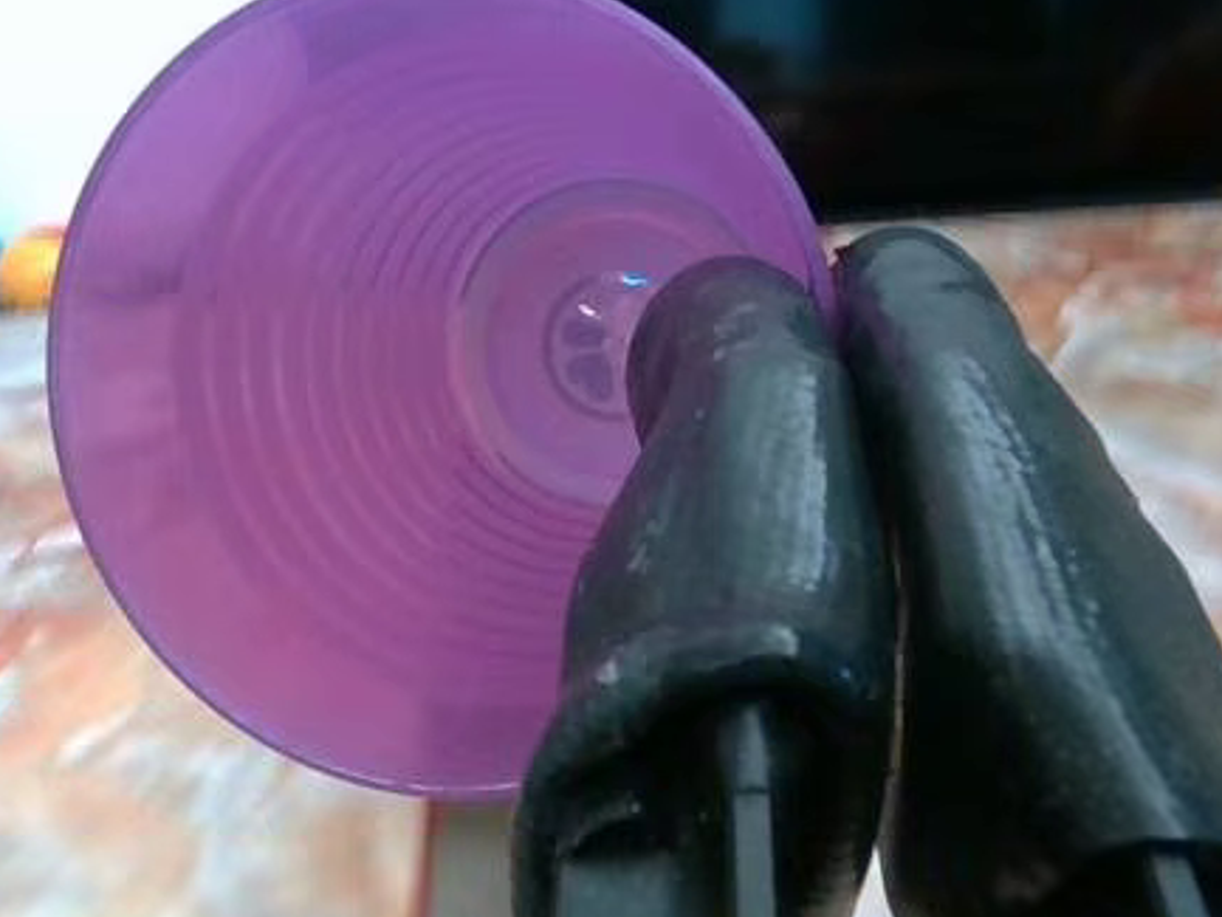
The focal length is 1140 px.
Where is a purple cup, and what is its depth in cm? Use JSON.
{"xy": [376, 232], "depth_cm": 13.6}
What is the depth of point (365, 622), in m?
0.131
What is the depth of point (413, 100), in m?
0.126
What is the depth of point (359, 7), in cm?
11.3
